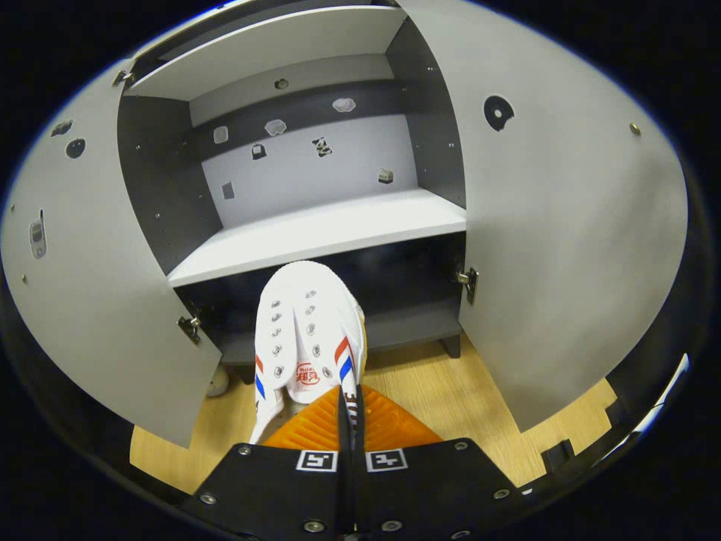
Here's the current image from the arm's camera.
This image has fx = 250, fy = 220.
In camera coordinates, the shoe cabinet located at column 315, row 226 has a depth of 419 mm.
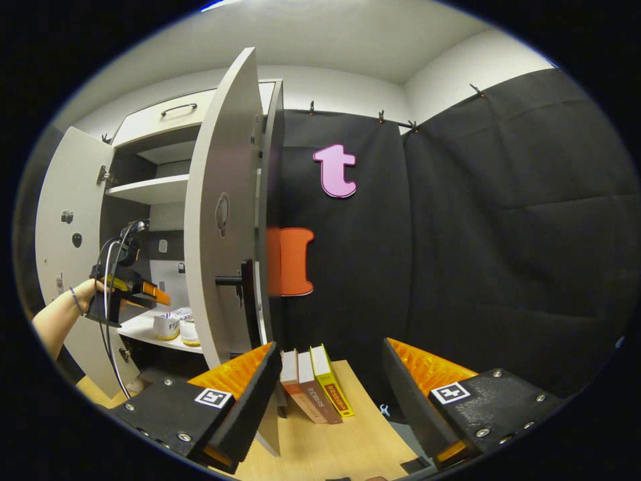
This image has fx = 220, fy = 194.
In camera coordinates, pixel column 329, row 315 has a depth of 831 mm.
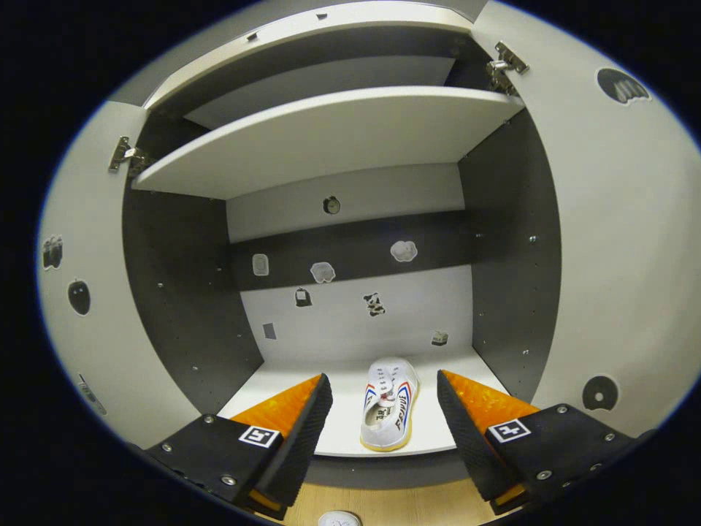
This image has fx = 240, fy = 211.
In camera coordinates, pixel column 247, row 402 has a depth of 362 mm.
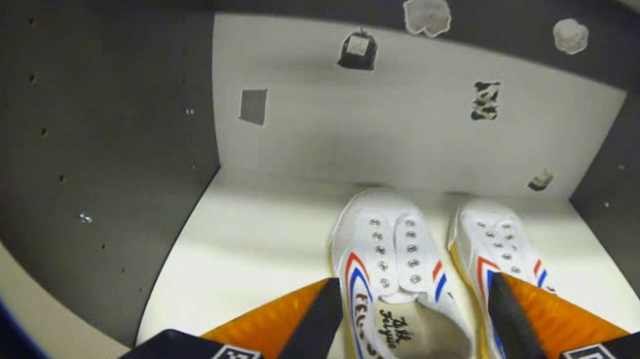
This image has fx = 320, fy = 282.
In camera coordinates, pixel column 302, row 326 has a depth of 117 mm.
